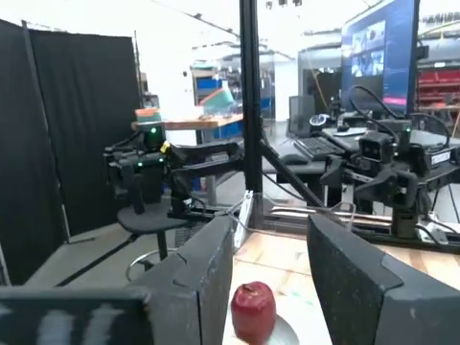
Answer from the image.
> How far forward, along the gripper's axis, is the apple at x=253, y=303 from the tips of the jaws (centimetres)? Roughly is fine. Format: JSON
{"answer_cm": 24}
